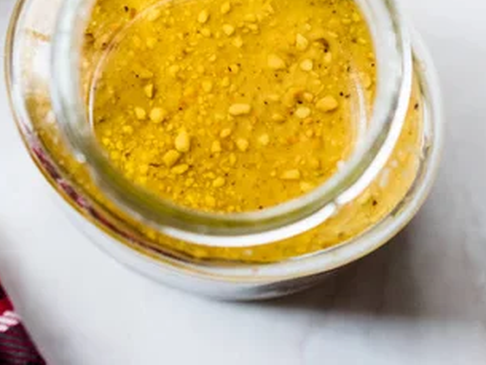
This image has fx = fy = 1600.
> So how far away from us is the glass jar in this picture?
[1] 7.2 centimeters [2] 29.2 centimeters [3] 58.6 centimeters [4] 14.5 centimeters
[2] 29.2 centimeters
